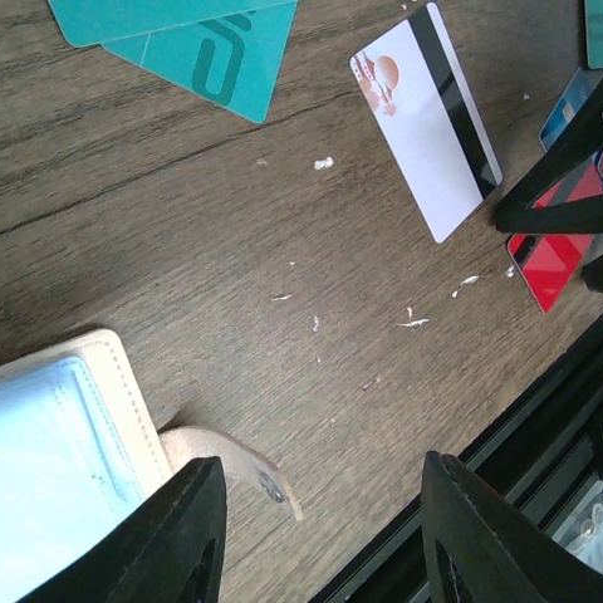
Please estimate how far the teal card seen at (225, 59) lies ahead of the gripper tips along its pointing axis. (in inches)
4.1in or so.
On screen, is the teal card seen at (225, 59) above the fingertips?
Yes.
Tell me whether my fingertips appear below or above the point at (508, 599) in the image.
The fingertips appear above the point at (508, 599) in the image.
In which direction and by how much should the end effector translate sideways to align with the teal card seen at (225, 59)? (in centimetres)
Probably 3.2cm to the left.
